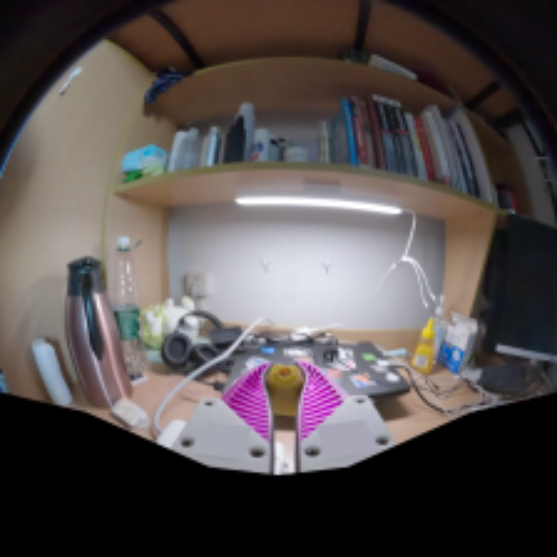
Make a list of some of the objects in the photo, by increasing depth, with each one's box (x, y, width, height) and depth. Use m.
book: [423, 109, 30, 77], 0.327 m
book: [373, 94, 25, 78], 0.378 m
book: [390, 99, 28, 78], 0.378 m
book: [403, 112, 25, 70], 0.384 m
white bottle: [201, 127, 20, 40], 0.384 m
book: [348, 97, 23, 70], 0.387 m
book: [366, 94, 19, 75], 0.388 m
book: [341, 97, 17, 70], 0.388 m
clear plastic bottle: [109, 236, 40, 144], 0.391 m
yellow bottle: [413, 318, 22, 55], 0.444 m
white bottle: [236, 102, 20, 60], 0.453 m
black headphones: [162, 311, 62, 60], 0.478 m
white bottle: [433, 296, 15, 65], 0.496 m
plush toy: [139, 296, 60, 55], 0.513 m

